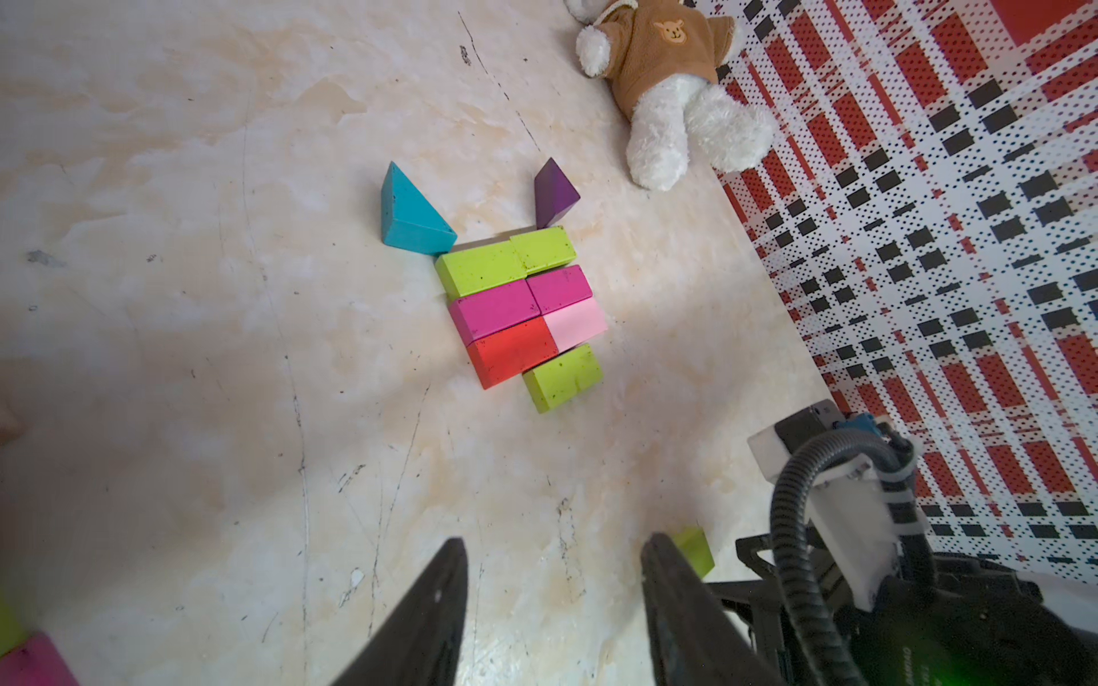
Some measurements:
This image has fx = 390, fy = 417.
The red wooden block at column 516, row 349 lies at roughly 27 cm from the camera.
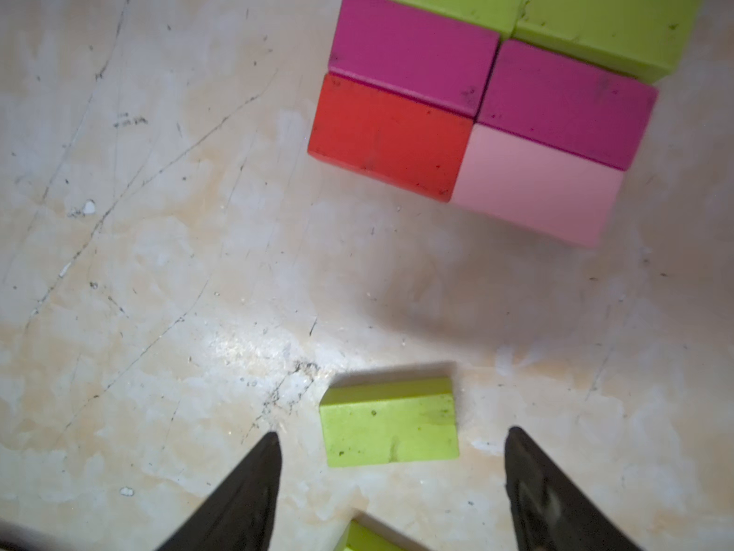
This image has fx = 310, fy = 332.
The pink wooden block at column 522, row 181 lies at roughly 12 cm from the camera.
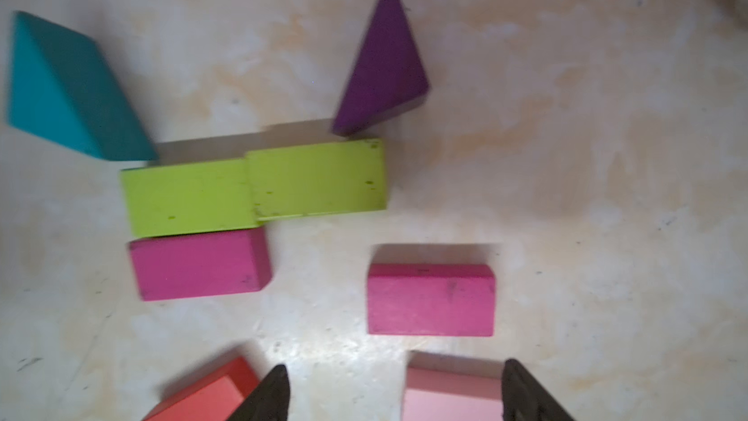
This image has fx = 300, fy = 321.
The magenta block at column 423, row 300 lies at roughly 14 cm from the camera.
